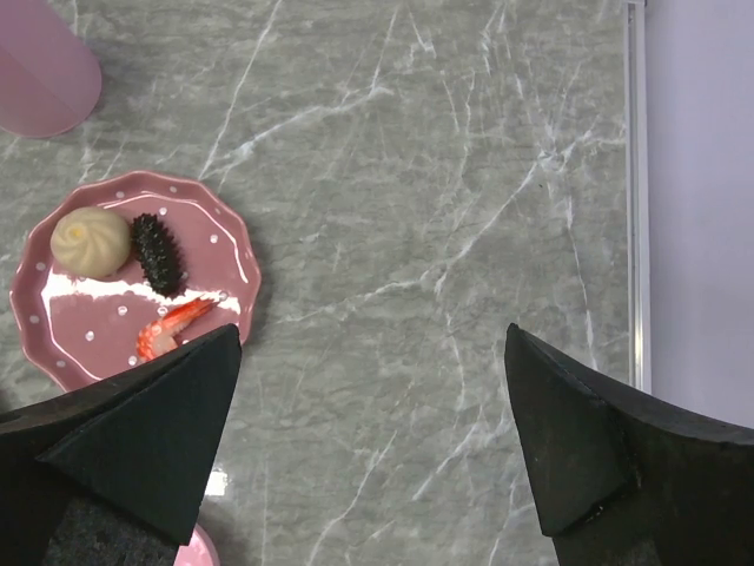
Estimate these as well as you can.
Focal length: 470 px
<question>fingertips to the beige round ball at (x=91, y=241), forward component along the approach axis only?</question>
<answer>171 mm</answer>
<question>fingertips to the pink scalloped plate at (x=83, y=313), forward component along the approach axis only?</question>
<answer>140 mm</answer>
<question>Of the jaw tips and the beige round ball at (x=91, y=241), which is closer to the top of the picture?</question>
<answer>the beige round ball at (x=91, y=241)</answer>
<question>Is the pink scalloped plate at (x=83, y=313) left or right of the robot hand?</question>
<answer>left</answer>
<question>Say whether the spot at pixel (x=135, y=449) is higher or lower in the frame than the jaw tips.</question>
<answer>lower</answer>
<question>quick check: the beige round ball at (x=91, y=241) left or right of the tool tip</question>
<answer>left</answer>
